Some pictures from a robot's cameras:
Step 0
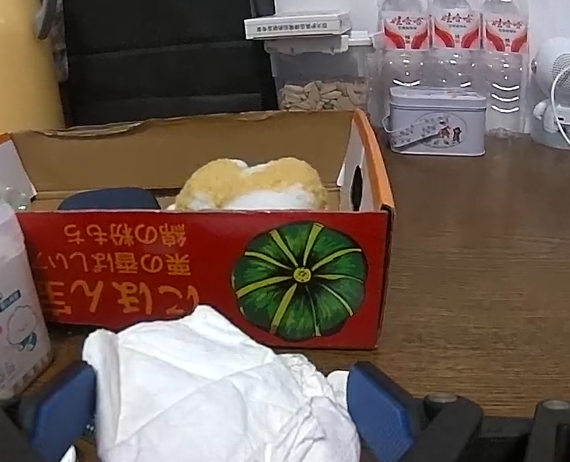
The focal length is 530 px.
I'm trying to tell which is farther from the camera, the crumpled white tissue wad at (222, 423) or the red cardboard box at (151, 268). The red cardboard box
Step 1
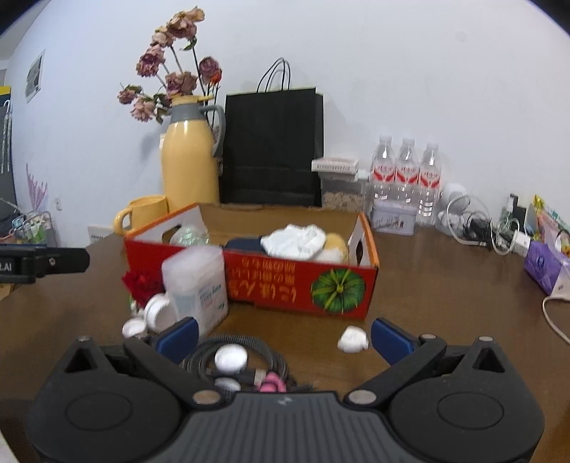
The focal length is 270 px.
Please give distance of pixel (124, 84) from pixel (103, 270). ~89.2 cm
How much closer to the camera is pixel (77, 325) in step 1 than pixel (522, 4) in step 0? 28.6 cm
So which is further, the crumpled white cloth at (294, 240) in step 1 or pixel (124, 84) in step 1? Pixel (124, 84) in step 1
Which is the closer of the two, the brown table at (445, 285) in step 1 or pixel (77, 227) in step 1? The brown table at (445, 285) in step 1
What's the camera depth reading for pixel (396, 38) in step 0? ~58.5 cm
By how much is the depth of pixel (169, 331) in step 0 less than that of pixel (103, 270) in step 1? 25.9 cm
